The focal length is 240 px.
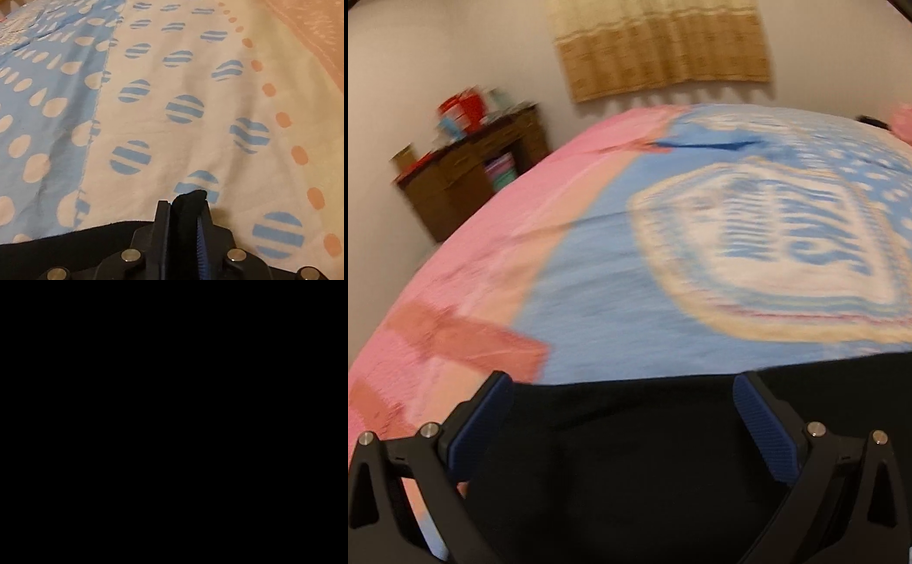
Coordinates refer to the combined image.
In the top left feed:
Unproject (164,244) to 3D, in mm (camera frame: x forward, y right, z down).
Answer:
(87, -3, 40)

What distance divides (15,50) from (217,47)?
1.461 ft

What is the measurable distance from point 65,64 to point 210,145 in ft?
0.77

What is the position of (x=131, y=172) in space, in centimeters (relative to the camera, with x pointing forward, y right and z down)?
(16.5, -2.8, 2.2)

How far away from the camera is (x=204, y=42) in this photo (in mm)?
241

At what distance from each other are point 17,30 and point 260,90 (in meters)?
0.71

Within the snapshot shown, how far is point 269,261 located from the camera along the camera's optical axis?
11.0 cm

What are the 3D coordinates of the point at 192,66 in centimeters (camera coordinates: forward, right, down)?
(22.1, 1.9, -7.0)

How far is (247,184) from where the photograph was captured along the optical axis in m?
0.14

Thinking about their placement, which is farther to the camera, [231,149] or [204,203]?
[231,149]

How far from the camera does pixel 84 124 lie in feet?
0.68

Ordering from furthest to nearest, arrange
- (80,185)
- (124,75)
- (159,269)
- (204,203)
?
1. (124,75)
2. (80,185)
3. (204,203)
4. (159,269)

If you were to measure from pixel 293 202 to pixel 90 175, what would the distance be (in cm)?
13.9

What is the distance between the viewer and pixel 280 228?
0.392 ft

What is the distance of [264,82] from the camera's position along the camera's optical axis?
188mm

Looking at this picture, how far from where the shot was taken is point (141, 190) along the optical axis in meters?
0.15

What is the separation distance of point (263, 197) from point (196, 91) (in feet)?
0.35

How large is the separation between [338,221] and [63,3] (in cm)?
78.8

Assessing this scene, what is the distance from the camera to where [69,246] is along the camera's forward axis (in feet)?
0.43

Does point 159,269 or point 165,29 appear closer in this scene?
point 159,269

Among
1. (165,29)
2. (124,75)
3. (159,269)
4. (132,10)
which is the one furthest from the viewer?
(132,10)

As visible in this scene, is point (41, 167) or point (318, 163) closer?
point (318, 163)

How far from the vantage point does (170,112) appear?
0.624 feet
